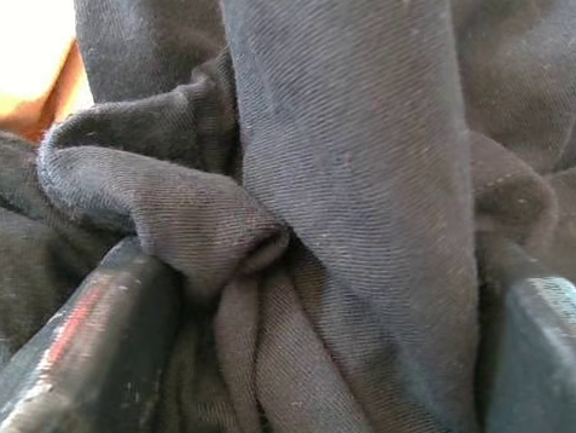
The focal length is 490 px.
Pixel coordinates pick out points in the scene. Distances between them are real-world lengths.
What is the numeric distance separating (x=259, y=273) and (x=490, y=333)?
0.04 metres

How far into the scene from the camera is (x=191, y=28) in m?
0.10

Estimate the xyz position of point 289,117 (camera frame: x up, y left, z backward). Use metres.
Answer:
(0.016, 0.000, -0.082)

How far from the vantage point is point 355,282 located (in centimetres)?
7.6

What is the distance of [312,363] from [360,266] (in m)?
0.02

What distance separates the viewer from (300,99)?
0.259 ft

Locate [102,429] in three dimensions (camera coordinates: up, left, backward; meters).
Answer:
(-0.026, 0.023, -0.059)

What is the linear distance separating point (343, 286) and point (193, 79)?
0.06 m

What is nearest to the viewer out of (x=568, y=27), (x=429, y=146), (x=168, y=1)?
(x=429, y=146)

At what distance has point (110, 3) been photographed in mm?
98

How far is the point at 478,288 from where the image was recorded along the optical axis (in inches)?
3.00

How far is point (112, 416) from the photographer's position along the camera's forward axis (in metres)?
0.06

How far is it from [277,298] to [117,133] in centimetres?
4.8

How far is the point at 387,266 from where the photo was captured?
72 millimetres

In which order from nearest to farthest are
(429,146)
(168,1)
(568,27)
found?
(429,146) < (168,1) < (568,27)

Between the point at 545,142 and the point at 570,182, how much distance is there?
1.2 cm

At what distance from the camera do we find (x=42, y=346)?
0.200 ft

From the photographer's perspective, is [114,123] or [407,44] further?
[114,123]

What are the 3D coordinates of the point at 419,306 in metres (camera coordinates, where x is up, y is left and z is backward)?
(-0.013, -0.019, -0.072)

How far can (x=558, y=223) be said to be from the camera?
11.2cm

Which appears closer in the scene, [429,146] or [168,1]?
[429,146]

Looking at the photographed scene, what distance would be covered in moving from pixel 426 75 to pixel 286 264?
3.9 centimetres
